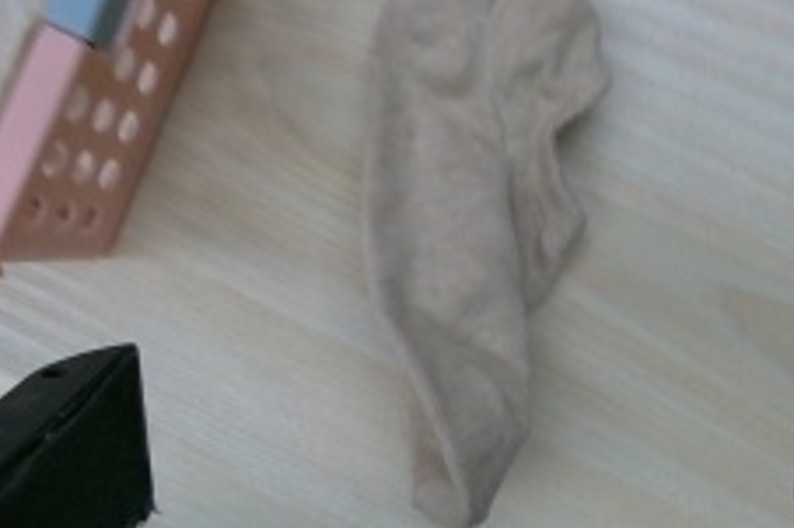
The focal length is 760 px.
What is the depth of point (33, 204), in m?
0.193
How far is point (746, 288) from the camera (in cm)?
22.7
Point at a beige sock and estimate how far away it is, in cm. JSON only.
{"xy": [487, 71], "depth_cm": 22.9}
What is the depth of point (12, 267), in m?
0.250
